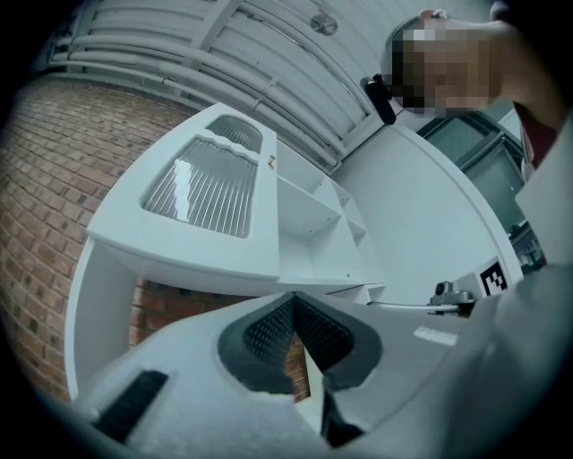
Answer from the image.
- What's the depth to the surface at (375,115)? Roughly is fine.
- 112 cm.
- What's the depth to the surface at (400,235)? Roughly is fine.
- 83 cm.
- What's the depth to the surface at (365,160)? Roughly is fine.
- 126 cm.
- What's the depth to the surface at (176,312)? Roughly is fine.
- 29 cm.
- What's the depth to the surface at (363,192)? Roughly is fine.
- 120 cm.
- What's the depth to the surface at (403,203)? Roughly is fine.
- 87 cm.
